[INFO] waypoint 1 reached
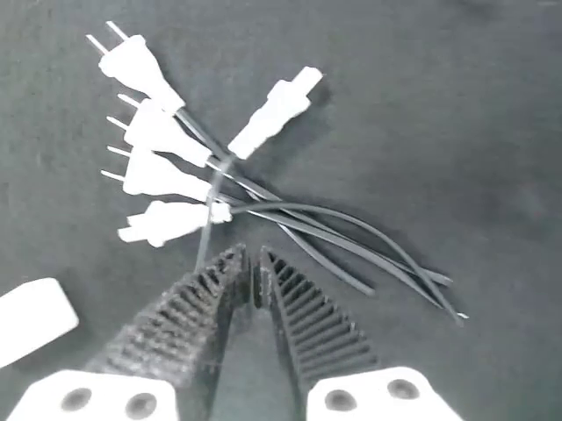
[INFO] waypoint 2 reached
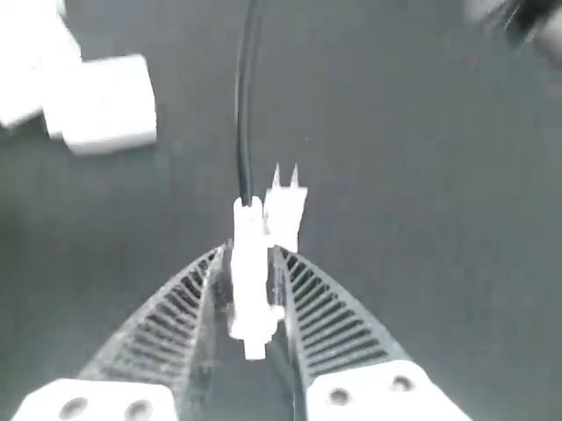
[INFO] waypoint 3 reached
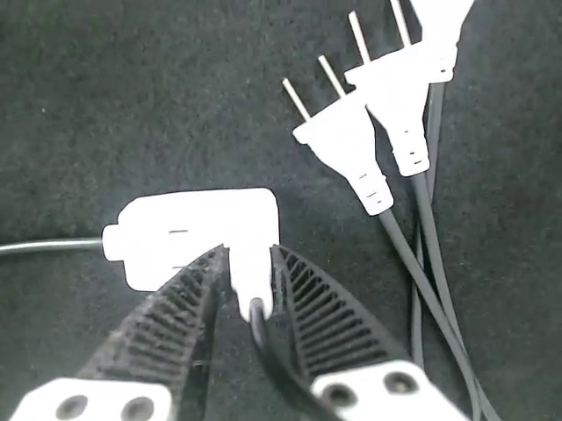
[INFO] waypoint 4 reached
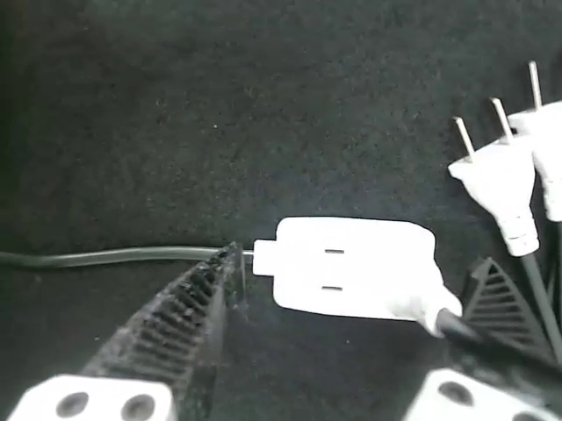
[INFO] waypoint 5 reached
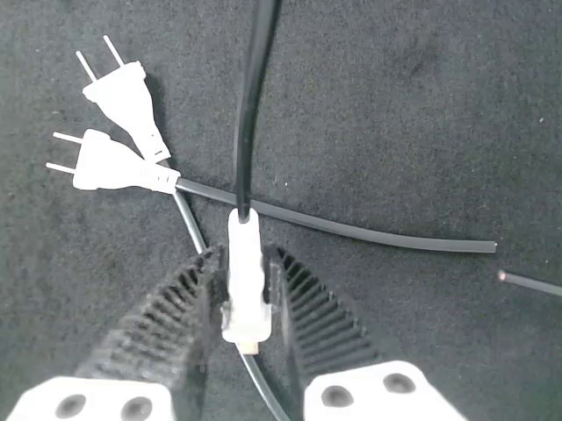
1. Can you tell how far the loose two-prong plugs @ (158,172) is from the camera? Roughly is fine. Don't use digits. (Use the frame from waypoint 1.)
eight inches
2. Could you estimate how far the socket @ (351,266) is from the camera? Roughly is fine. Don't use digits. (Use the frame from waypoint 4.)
five inches
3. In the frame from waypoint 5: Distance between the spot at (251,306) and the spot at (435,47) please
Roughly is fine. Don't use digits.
five inches
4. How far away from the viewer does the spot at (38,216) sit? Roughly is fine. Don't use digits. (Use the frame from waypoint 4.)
five inches
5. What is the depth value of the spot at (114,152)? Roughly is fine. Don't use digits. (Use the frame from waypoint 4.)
five inches
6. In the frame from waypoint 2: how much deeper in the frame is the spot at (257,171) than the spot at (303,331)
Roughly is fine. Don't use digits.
six inches
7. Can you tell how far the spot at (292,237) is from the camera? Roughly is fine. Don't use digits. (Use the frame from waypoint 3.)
six inches
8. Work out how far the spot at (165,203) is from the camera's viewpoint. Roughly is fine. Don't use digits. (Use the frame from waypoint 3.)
five inches
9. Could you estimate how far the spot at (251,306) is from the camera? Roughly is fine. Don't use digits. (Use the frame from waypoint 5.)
five inches
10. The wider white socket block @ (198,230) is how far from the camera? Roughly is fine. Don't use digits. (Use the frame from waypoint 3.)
five inches
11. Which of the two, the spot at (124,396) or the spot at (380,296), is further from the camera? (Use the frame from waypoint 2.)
the spot at (380,296)
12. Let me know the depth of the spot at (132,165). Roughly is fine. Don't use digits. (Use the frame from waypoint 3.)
five inches
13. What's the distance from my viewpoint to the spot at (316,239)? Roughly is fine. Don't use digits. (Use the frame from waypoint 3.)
six inches
